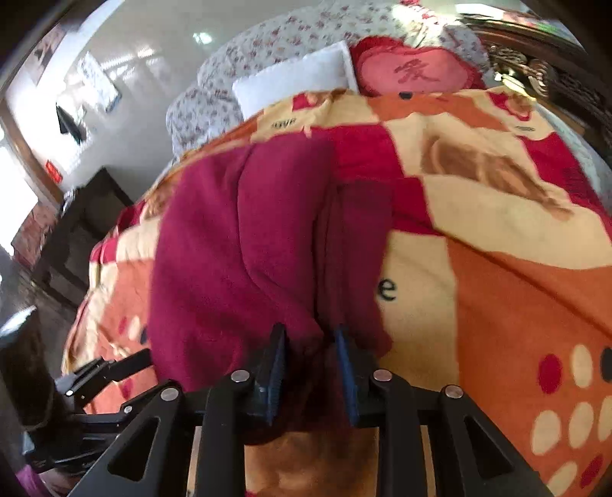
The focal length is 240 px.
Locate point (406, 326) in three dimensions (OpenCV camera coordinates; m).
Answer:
(0.069, 0.038, 0.153)

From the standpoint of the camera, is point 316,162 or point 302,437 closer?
point 302,437

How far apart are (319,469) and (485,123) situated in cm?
50.6

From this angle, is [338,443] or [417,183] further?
[417,183]

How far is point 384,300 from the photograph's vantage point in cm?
16.3

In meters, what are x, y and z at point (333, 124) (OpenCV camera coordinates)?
(0.045, -0.252, 0.345)

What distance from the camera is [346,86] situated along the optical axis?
0.549 meters

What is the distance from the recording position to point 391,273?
0.169 m

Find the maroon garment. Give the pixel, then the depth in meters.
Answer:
(230, 268), 0.154 meters

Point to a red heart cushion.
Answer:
(417, 73)

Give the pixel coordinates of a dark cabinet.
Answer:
(72, 228)

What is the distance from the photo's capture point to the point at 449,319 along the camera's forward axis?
14.8 centimetres

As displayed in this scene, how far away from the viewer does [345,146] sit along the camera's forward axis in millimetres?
309

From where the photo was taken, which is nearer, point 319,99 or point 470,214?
point 470,214

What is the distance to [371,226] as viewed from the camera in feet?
0.560

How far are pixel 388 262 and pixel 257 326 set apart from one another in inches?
4.16

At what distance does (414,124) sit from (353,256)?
27.0 centimetres

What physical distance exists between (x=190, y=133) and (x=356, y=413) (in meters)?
1.055

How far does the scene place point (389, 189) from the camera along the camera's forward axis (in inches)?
7.52

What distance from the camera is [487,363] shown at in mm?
125
